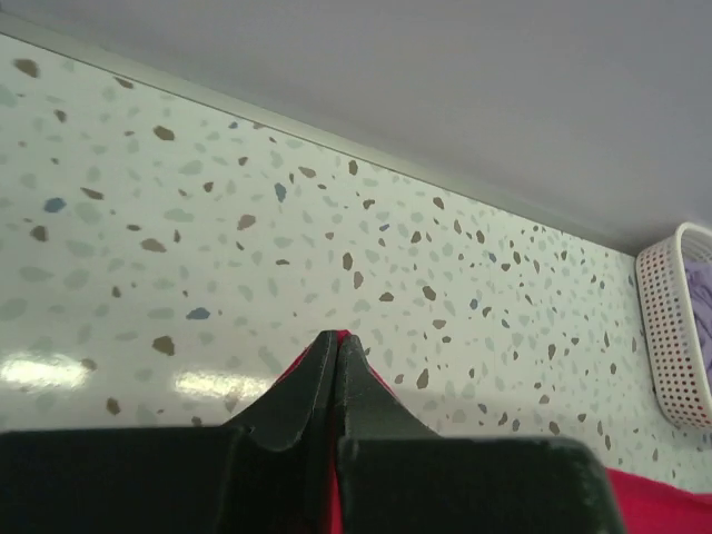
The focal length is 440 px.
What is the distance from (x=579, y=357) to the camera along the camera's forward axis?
0.630 metres

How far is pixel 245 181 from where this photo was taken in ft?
1.450

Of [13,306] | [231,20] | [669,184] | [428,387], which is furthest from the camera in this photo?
[669,184]

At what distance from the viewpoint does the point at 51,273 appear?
1.111 feet

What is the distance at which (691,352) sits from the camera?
64.2 cm

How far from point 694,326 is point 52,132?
83.7 centimetres

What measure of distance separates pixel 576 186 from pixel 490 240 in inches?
6.43

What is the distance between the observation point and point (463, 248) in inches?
22.51

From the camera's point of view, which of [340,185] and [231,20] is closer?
[231,20]

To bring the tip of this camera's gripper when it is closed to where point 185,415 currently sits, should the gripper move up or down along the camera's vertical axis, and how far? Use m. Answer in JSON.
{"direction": "down", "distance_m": 0.096}

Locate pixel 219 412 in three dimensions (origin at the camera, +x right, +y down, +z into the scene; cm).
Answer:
(-12.4, 12.2, 37.2)

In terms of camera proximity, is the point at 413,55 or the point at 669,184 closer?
the point at 413,55

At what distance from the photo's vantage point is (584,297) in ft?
2.214

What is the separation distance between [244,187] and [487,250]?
335 mm

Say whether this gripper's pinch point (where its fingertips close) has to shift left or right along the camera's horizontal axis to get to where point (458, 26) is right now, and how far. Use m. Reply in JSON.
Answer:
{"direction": "right", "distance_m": 0.094}

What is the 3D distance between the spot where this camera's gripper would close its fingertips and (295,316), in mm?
289

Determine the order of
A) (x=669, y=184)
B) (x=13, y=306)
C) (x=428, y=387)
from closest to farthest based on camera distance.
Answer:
(x=13, y=306), (x=428, y=387), (x=669, y=184)

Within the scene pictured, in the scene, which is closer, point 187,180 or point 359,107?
point 187,180

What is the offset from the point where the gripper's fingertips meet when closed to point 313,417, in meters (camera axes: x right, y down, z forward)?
(-0.001, 0.002, -0.069)

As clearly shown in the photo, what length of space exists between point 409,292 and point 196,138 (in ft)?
0.925

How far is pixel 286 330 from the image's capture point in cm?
42.2

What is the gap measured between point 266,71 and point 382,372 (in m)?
0.336

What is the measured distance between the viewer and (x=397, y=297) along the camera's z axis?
19.61 inches

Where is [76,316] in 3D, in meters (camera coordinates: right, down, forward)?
(-0.227, 0.036, 0.339)

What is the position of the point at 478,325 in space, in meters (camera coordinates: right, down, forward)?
(0.147, 0.069, 0.549)

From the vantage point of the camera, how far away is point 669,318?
684mm

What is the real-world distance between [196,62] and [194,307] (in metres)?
0.249
